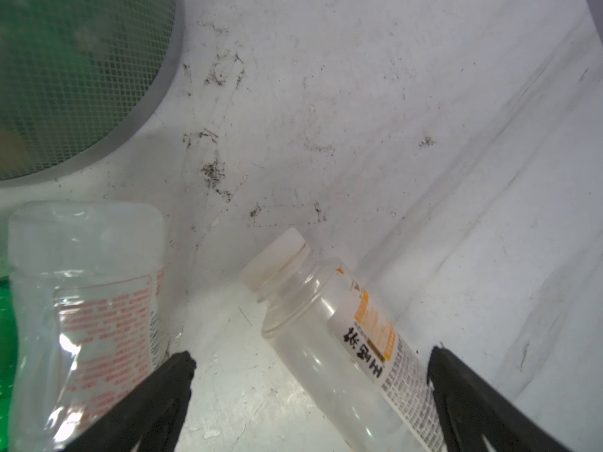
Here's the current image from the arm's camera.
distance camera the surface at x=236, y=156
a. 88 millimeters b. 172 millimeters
b. 172 millimeters
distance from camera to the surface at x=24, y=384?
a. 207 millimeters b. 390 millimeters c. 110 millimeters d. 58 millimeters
c. 110 millimeters
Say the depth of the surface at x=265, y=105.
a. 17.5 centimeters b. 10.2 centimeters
a. 17.5 centimeters
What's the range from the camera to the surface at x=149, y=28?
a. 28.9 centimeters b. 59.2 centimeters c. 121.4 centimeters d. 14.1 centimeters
d. 14.1 centimeters
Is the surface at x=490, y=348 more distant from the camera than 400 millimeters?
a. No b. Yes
a. No
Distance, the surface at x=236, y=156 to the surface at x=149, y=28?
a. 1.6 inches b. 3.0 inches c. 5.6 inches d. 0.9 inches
b. 3.0 inches
